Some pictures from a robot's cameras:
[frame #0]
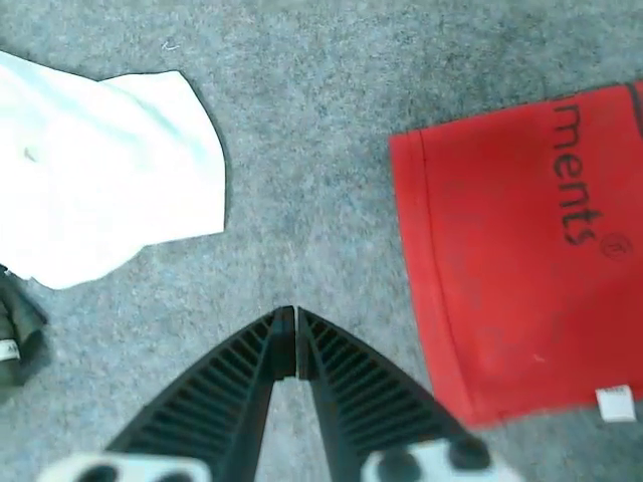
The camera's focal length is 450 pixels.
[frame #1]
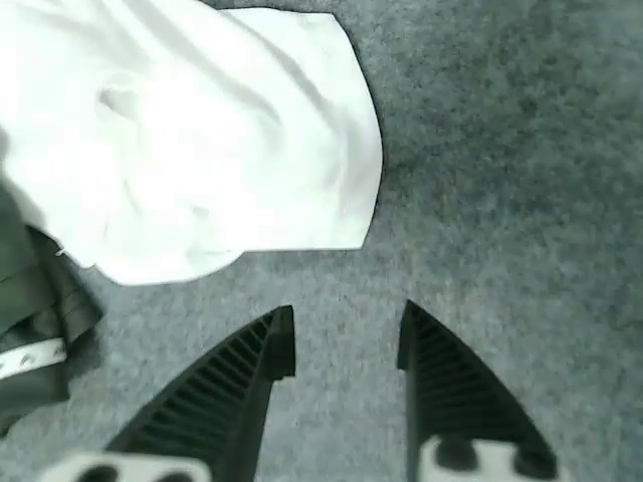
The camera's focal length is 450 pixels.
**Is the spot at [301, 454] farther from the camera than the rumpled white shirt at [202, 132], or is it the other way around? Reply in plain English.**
For the spot at [301, 454] versus the rumpled white shirt at [202, 132], the deeper object is the spot at [301, 454].

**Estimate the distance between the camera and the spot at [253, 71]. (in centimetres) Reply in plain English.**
From where the picture was taken, the spot at [253, 71] is about 18.0 centimetres away.

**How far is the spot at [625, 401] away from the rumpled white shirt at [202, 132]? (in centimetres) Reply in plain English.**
The direct distance between the spot at [625, 401] and the rumpled white shirt at [202, 132] works out to 20.1 centimetres.

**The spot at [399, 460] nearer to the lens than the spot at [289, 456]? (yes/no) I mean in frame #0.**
yes

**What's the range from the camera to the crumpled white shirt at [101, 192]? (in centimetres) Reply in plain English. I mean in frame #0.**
From where the picture was taken, the crumpled white shirt at [101, 192] is about 25.3 centimetres away.

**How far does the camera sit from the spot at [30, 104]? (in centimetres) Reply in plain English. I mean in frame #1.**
Along the camera's viewing axis, the spot at [30, 104] is 18.9 centimetres out.

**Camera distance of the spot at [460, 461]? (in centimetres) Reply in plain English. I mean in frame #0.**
Seen from the camera, the spot at [460, 461] lies at a depth of 7.4 centimetres.

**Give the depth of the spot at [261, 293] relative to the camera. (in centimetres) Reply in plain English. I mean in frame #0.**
Looking through the camera, the spot at [261, 293] is about 25.4 centimetres away.

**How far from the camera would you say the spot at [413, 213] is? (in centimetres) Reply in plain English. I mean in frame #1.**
The spot at [413, 213] appears at a camera distance of 18.7 centimetres.

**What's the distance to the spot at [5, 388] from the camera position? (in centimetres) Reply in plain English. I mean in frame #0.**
The distance between the lens and the spot at [5, 388] is 25.6 centimetres.

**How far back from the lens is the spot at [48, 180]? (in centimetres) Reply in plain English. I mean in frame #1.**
The spot at [48, 180] appears at a camera distance of 19.8 centimetres.

